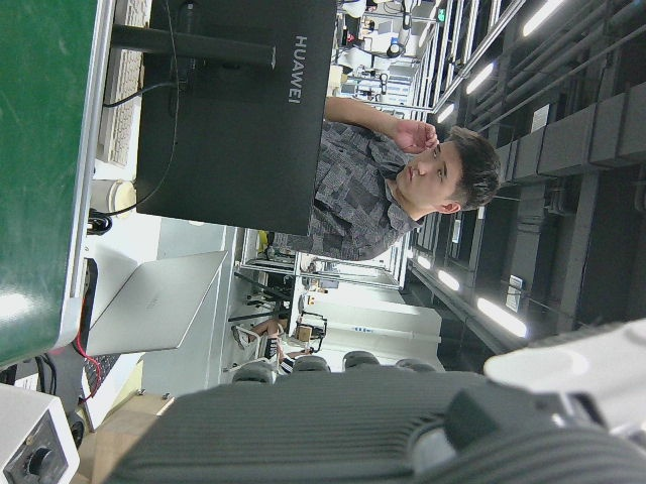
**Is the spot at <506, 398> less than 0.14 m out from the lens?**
yes

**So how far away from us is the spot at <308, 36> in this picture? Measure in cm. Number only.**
75

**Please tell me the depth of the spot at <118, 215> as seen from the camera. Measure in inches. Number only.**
30

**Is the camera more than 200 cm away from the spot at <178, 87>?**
no

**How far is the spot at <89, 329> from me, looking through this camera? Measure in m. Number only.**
0.84

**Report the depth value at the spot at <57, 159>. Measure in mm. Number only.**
317

